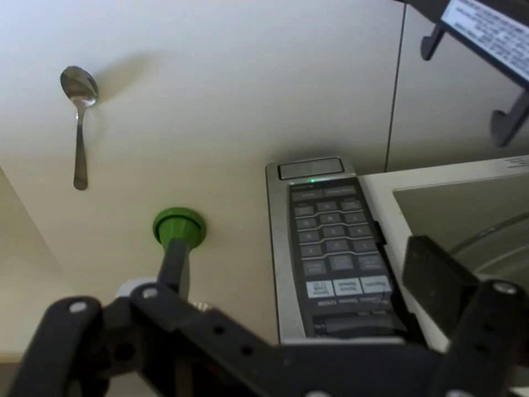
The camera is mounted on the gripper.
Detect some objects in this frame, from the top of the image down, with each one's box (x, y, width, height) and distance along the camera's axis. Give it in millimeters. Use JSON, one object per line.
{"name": "metal spoon", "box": [60, 66, 39, 124], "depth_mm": 404}
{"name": "green plastic object", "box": [153, 207, 53, 43], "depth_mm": 514}

